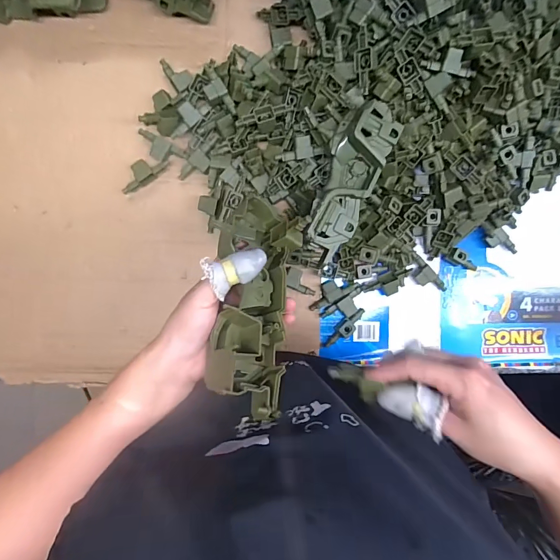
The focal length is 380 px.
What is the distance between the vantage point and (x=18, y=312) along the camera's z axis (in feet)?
1.59

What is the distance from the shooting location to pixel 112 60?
481mm

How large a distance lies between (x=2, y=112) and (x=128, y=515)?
0.52 meters

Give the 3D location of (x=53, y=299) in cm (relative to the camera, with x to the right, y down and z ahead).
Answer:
(-29.2, 2.5, 48.6)

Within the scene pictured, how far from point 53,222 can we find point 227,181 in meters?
0.23

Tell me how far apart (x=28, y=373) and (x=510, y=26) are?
27.63 inches

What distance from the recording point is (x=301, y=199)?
18.18 inches

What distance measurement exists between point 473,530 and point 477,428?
0.238 ft

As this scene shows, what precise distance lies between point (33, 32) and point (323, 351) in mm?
547

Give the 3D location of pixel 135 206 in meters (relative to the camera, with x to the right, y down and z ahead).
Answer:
(-0.186, -0.095, 0.489)

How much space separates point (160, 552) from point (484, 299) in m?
0.48

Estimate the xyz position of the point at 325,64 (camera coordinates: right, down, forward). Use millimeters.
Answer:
(53, -247, 434)

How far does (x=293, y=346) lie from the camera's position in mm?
493

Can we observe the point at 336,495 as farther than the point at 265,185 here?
No

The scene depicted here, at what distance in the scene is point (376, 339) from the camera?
1.646ft

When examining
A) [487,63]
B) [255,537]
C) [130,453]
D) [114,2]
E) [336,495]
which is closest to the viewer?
[255,537]

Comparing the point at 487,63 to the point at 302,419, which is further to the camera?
the point at 487,63

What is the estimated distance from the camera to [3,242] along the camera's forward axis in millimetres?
484

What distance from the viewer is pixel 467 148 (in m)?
0.46

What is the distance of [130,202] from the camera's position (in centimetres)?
48.7

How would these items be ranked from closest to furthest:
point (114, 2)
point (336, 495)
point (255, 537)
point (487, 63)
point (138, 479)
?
point (255, 537), point (336, 495), point (138, 479), point (487, 63), point (114, 2)

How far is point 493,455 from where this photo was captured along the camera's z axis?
9.82 inches
